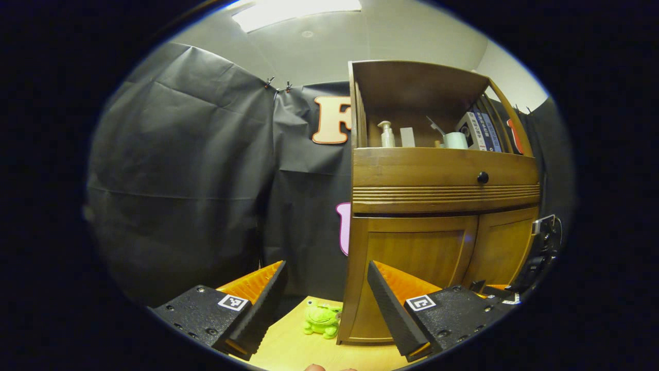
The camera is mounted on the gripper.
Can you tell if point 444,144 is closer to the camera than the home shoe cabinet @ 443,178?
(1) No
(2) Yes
1

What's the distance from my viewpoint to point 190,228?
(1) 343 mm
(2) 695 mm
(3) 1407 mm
1

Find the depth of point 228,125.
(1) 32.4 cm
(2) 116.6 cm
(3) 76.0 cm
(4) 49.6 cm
4

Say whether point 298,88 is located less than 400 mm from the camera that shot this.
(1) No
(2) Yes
1

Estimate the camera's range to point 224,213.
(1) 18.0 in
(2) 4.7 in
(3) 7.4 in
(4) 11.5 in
1

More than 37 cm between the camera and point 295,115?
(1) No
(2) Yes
2

